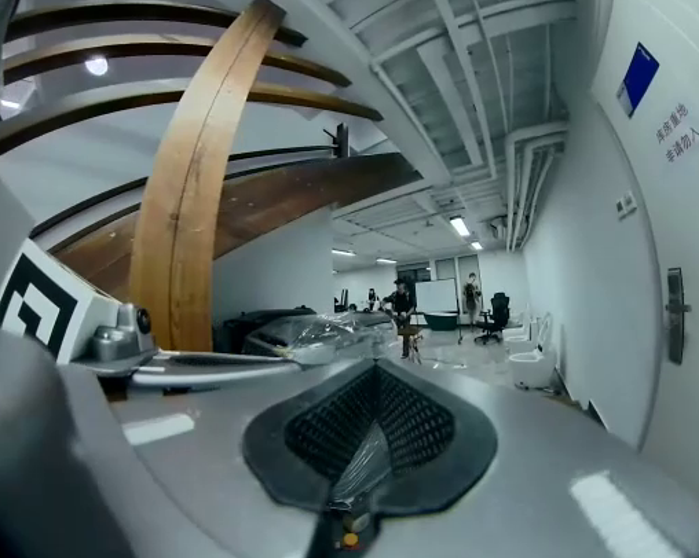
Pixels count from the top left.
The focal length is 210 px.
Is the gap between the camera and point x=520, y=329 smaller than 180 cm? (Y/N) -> N.
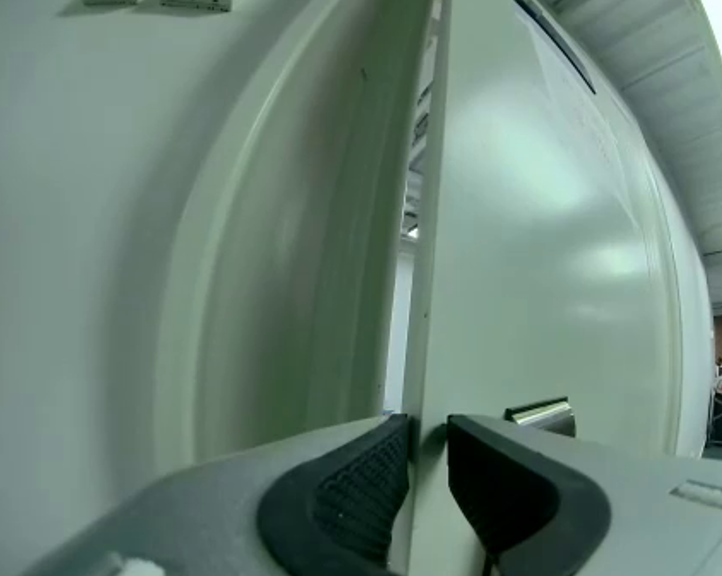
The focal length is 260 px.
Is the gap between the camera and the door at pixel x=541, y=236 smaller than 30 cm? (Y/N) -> Y.
